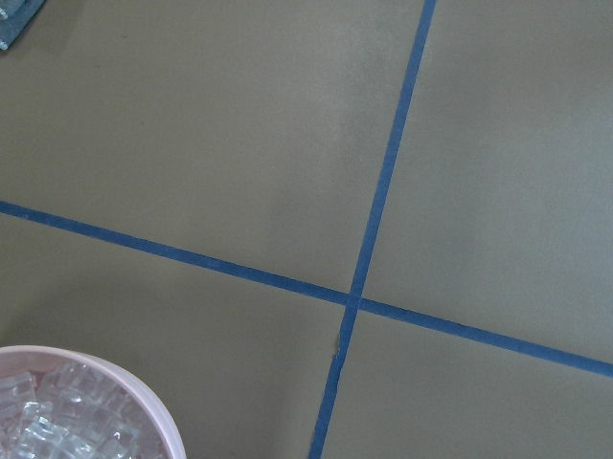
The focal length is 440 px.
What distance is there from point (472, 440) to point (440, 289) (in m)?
0.12

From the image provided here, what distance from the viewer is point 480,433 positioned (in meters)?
0.35

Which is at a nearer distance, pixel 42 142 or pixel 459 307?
pixel 459 307

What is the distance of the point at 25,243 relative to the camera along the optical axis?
0.38 m

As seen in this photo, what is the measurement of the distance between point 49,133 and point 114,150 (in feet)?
0.20

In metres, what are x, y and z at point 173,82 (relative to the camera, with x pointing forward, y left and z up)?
(0.399, 0.120, 0.131)

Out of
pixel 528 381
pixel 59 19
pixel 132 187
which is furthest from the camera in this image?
pixel 59 19

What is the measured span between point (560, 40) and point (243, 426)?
432 mm

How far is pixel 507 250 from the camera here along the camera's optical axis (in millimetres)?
369

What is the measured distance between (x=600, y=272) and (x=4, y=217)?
19.94 inches

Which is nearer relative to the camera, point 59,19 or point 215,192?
point 215,192

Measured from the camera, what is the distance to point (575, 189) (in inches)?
14.78

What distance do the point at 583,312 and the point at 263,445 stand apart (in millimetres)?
279

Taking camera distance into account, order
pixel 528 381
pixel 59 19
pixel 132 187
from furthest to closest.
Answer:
pixel 59 19
pixel 132 187
pixel 528 381

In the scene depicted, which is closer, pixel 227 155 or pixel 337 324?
pixel 337 324

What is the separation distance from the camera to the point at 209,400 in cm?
35.5

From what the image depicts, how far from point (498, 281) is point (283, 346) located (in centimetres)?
18.4

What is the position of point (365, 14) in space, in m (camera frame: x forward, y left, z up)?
(0.405, -0.053, 0.196)

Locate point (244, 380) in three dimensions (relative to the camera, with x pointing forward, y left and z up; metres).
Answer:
(0.357, 0.051, -0.123)

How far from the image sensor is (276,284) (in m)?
0.37

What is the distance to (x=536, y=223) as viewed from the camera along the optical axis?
372mm

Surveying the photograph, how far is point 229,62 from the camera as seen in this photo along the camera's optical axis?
15.77 inches

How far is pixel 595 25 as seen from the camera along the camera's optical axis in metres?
0.40
